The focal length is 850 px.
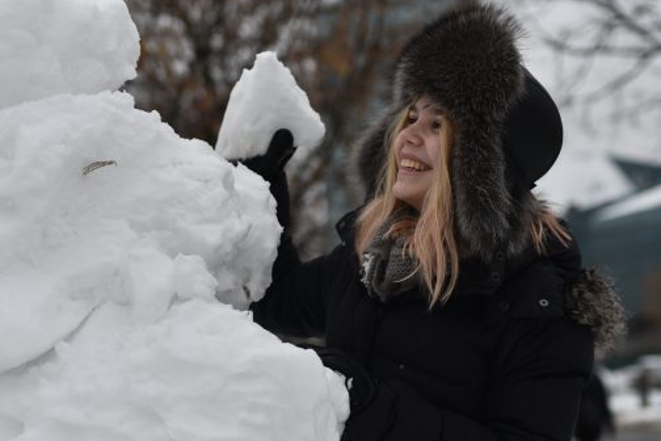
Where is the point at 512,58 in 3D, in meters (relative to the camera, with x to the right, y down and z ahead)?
(0.44, -0.39, 2.06)

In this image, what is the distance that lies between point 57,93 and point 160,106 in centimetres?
494

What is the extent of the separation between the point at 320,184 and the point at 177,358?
19.9 feet

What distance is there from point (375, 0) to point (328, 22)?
0.43 m

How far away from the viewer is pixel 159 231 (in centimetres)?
161

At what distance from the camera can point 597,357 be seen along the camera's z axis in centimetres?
223

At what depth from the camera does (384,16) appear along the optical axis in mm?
7218

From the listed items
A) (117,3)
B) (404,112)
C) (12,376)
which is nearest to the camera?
(12,376)

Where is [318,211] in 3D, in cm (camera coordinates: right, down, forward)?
(-11, -7, 776)

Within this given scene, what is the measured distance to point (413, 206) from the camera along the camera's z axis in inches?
83.7

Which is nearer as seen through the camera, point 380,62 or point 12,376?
point 12,376

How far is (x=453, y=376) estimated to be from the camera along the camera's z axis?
6.03 feet

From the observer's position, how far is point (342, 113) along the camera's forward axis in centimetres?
709

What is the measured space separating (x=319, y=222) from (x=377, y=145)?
5345 millimetres

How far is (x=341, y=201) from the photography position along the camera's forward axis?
7896mm

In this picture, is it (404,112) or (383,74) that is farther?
(383,74)

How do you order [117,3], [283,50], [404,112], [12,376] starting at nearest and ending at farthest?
[12,376] < [117,3] < [404,112] < [283,50]

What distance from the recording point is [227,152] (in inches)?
85.2

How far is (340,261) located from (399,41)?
523 centimetres

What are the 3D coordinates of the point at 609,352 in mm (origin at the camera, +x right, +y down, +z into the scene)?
(645, 306, 1952)

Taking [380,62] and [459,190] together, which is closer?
[459,190]

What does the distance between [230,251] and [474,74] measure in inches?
29.4

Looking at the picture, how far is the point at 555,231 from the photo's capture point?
207 cm
